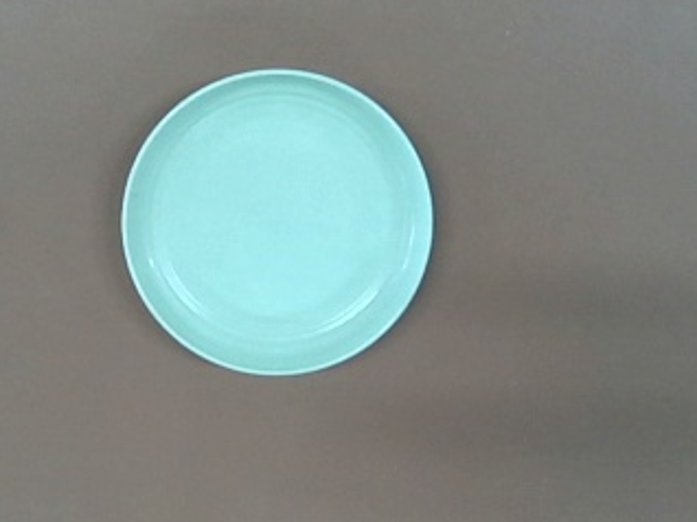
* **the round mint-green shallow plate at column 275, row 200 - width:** 8 inches.
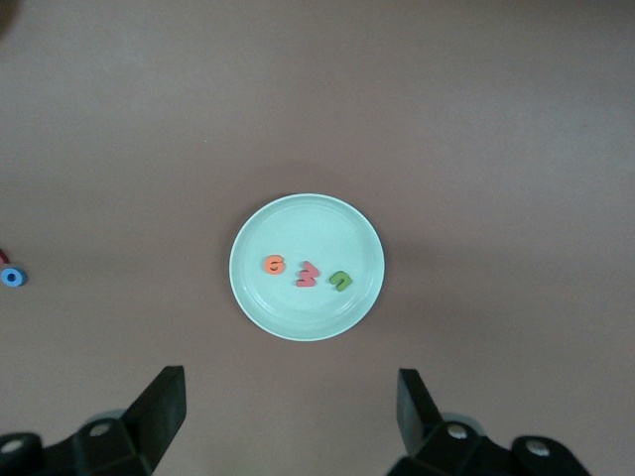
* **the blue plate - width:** 8 inches.
